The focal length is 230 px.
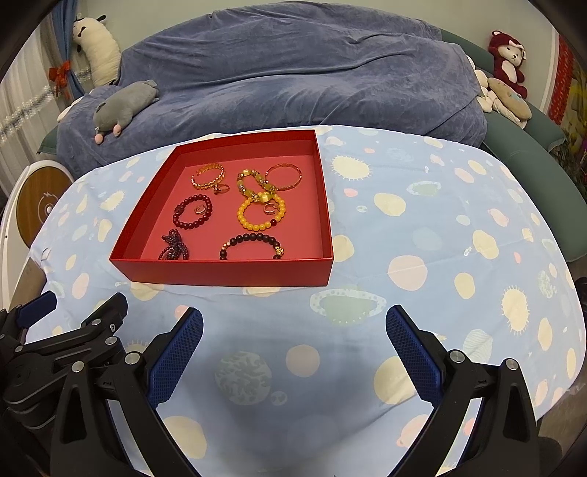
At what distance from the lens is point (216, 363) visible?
0.592 ft

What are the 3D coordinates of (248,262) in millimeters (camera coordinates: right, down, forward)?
(-38, 13, 185)

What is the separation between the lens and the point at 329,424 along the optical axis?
0.476ft

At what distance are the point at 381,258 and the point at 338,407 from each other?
159mm

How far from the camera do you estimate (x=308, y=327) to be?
0.199 metres

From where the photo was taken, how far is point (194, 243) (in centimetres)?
26.1

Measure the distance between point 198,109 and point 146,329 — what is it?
867mm

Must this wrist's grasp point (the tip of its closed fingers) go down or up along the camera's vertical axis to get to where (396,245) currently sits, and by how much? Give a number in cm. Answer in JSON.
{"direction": "up", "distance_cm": 3.8}

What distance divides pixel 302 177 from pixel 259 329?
0.223 metres

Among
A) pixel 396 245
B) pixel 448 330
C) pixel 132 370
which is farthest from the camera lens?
pixel 396 245

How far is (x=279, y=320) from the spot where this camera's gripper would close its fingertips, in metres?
0.083

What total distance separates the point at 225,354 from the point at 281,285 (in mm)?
87

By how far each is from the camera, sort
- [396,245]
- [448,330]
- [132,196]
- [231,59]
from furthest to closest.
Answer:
[231,59] > [132,196] > [396,245] > [448,330]

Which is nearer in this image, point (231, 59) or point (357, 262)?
point (357, 262)

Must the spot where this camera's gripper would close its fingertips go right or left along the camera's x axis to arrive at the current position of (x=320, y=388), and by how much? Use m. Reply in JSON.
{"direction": "right", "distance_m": 0.020}

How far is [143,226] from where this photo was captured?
25.9cm

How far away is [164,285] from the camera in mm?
227

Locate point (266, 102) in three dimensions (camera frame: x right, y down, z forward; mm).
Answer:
(-106, -544, 727)

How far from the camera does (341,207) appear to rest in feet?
0.933

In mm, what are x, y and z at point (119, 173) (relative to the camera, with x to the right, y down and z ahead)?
(-421, -177, 402)

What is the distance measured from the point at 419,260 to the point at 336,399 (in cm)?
17.3

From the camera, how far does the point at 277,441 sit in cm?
13.7

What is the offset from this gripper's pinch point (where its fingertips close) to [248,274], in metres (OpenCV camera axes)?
(-0.044, -0.011, 0.074)

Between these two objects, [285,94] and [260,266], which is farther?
[285,94]

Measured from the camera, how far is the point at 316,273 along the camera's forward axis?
0.656ft

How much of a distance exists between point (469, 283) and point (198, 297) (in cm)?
30.8

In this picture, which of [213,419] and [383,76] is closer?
[213,419]
